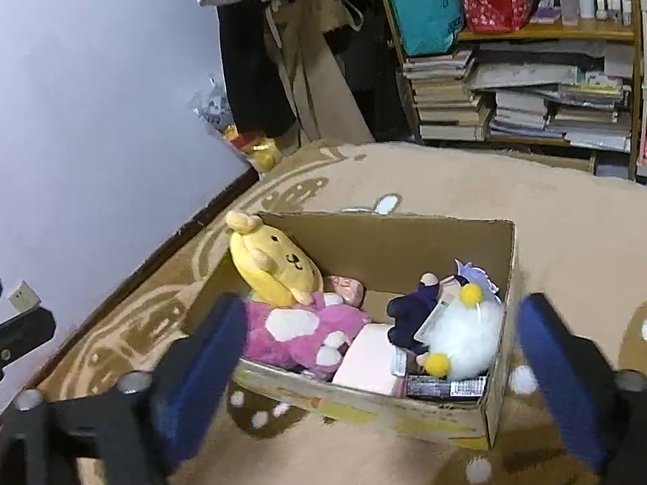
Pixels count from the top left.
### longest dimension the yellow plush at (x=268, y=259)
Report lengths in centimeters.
9.9

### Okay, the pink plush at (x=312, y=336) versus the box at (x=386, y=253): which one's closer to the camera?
pink plush

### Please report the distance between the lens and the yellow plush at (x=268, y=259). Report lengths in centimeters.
32.0

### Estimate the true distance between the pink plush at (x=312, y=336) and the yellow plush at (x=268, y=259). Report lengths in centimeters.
7.2

